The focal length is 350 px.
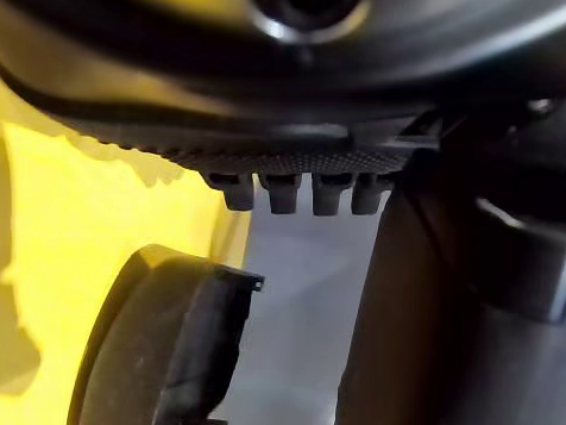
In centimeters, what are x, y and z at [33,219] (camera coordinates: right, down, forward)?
(-9.0, 0.3, 13.4)

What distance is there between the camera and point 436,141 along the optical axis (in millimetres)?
61

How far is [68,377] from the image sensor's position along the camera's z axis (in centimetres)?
16.4

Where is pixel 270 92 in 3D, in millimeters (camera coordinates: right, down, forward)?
(-2, -16, 49)

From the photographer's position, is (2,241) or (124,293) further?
(124,293)

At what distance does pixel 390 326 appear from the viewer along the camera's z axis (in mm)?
62

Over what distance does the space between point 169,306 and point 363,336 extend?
0.132 meters

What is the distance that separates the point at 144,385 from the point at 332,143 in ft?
0.509

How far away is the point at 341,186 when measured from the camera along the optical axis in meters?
0.122

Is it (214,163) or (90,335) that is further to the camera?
(90,335)

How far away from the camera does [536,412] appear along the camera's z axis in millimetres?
44

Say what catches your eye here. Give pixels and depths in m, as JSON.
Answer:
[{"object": "housing", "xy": [155, 385], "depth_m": 0.164}]

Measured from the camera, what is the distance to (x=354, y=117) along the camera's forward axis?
0.053 m

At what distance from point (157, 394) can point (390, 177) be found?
14.3 cm

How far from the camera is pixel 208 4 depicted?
1.73 inches

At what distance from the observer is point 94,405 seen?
16.5 centimetres

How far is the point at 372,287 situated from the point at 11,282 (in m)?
0.128

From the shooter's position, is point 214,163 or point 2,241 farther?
point 2,241
